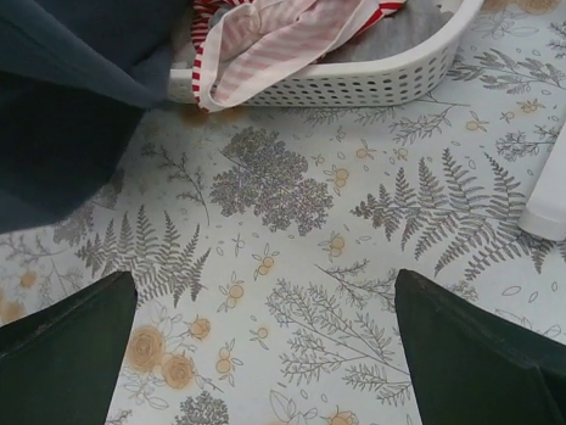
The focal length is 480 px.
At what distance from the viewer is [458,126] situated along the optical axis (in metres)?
0.383

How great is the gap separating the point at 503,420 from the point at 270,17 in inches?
11.85

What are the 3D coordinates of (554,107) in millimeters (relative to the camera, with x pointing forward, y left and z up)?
(361, -202, 78)

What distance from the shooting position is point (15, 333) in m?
0.092

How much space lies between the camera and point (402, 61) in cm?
31.9

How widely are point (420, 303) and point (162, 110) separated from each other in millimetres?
436

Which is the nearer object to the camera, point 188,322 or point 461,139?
point 461,139

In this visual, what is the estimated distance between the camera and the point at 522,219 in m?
0.319

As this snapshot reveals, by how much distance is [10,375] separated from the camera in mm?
77

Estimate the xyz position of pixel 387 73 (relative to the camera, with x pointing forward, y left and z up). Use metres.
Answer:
(0.345, -0.075, 0.099)

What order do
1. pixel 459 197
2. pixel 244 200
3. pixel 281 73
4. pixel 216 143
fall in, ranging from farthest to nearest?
pixel 216 143
pixel 244 200
pixel 459 197
pixel 281 73

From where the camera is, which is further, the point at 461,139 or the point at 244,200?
the point at 244,200

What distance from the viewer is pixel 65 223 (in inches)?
19.76

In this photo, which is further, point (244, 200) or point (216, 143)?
point (216, 143)

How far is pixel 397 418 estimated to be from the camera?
324mm

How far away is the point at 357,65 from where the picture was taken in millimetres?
329

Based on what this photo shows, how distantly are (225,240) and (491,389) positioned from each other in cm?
34.7

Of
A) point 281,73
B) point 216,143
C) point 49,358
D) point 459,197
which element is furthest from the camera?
point 216,143

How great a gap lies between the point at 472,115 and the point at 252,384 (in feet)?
0.894

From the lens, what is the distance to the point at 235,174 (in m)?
0.444

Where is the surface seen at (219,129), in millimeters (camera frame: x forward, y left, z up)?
(469, 62, 81)

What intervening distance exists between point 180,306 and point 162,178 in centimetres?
13.4

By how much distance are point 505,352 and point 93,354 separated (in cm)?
9.0
